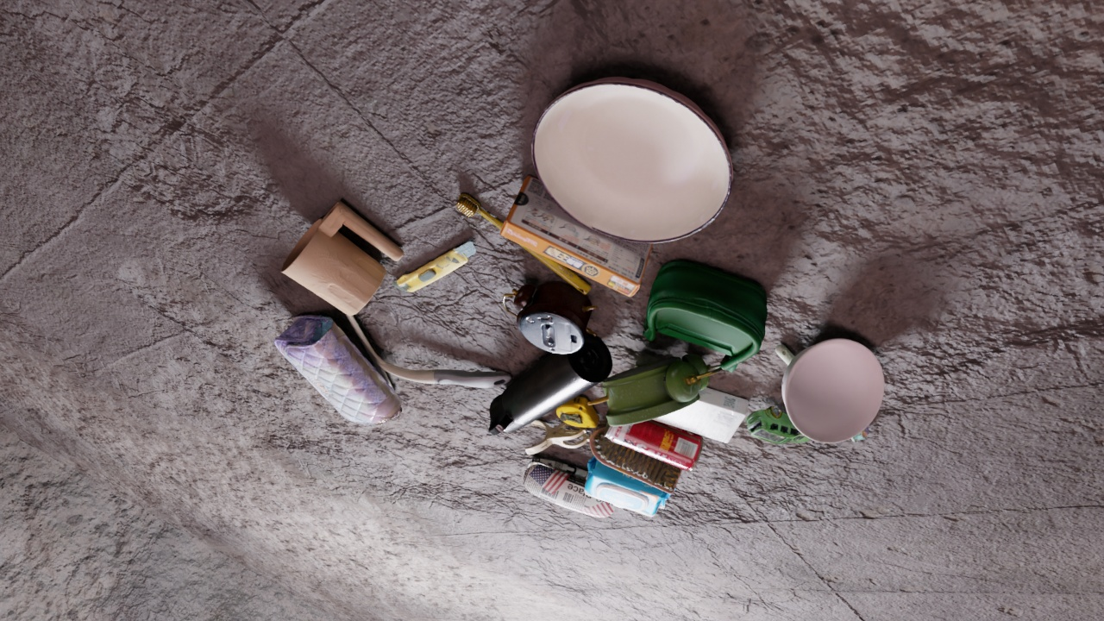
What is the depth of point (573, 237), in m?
0.814
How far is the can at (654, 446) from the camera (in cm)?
112.5
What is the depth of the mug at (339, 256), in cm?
100.3
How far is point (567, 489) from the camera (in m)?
1.282
